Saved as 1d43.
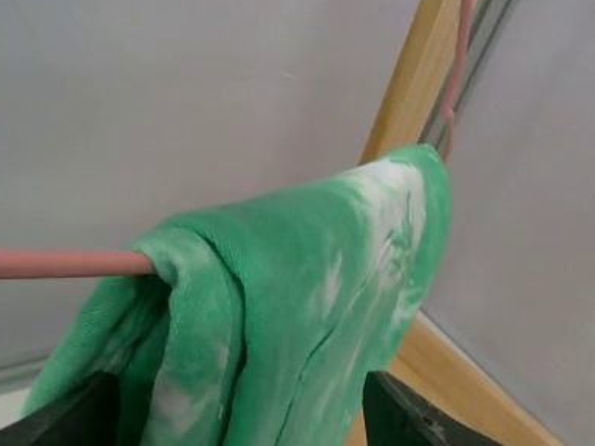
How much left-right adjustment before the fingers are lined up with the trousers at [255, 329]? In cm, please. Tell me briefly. Something like 0.4 centimetres right.
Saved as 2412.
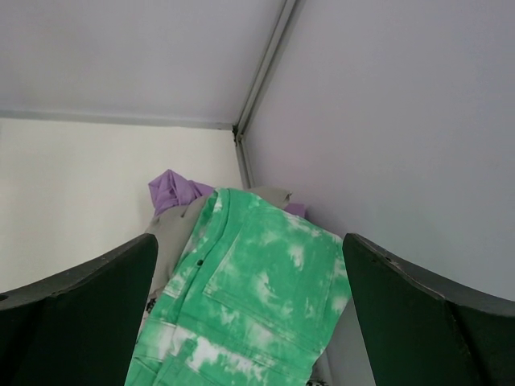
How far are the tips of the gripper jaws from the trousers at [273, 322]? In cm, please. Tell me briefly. Around 26.3 centimetres, I'd say.
